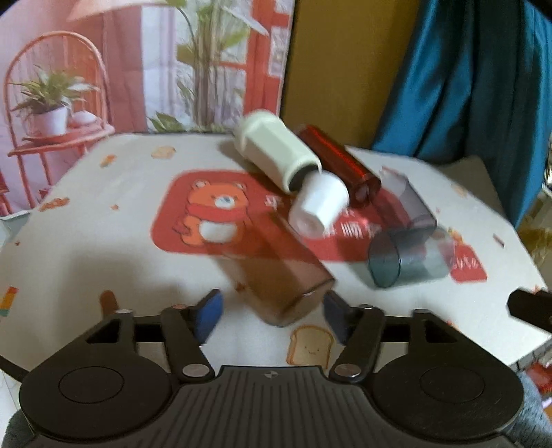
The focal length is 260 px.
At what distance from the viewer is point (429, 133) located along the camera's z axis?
49.8 centimetres

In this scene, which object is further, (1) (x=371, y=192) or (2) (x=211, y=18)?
(2) (x=211, y=18)

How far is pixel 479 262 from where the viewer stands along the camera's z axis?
32.4 centimetres

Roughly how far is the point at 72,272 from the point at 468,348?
1.129ft

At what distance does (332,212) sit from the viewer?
30.1 centimetres

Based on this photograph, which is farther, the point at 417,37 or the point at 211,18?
the point at 211,18

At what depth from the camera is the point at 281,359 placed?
0.683 feet

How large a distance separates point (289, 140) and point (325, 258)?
0.177 metres

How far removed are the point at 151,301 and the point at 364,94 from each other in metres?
0.600

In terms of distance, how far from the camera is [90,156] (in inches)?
16.48

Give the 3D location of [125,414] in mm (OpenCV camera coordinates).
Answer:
(-32, 39, 39)

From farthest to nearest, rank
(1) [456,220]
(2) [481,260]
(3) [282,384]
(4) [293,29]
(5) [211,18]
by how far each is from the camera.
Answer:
(4) [293,29]
(5) [211,18]
(1) [456,220]
(2) [481,260]
(3) [282,384]

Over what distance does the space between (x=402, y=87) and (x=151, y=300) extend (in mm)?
581

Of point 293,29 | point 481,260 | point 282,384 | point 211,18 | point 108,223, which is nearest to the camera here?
point 282,384

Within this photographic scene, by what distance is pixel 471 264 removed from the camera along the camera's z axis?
0.318 meters

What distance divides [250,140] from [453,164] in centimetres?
55.1

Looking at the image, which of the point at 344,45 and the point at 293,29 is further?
the point at 293,29

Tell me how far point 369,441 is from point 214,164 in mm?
434

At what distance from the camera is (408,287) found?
28.0 cm

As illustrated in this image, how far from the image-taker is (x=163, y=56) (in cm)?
50.2

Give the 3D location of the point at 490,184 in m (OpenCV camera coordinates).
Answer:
(0.556, -0.126, 0.476)

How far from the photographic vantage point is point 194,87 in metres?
0.589

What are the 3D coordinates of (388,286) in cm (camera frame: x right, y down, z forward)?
(12.6, 5.8, 25.8)
